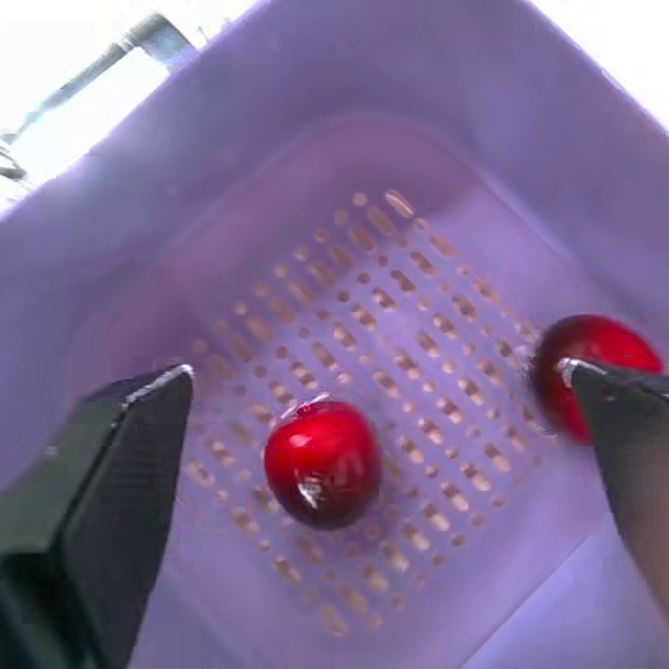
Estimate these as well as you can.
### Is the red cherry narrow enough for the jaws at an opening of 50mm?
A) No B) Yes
B

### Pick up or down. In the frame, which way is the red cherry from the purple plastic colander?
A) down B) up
A

